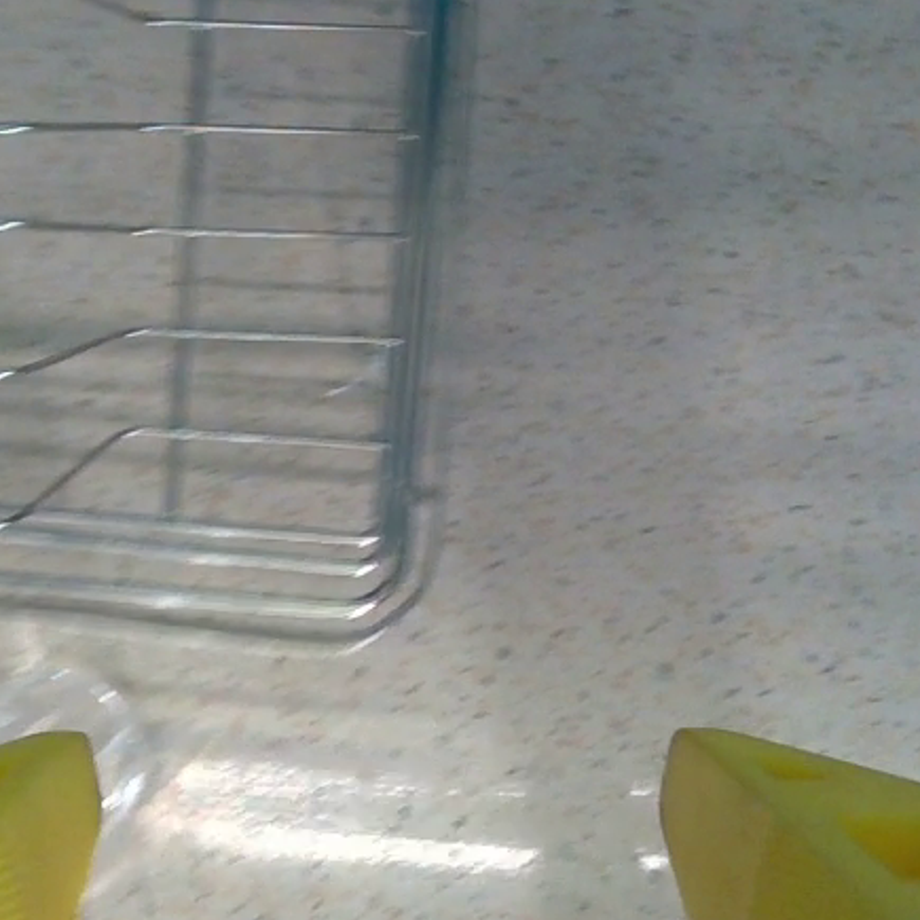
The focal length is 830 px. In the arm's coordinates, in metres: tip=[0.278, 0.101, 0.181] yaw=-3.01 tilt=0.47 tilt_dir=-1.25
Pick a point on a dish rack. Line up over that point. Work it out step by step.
Dish rack: at (70, 240)
Spot straight below the gripper: (426, 572)
Gap right in the image ~ -0.117 m
Gap up in the image ~ 0.111 m
Image right, in the arm's axes = (cos(yaw), sin(yaw)) = (cos(-3.01), sin(-3.01)) = (-0.991, -0.131)
Image up, in the arm's axes = (-sin(yaw), cos(yaw)) = (0.131, -0.991)
Move = gap right * image right + gap up * image up = -0.117 * (-0.991, -0.131) + 0.111 * (0.131, -0.991) = (0.130, -0.095) m
Goal = tip + move = (0.278, 0.101) + (0.130, -0.095) = (0.408, 0.006) m
Distance to move = sqrt(0.130**2 + (-0.095)**2) = 0.161 m
Lined up before moving (within 0.02 m)? 0.161 >= 0.02, so no
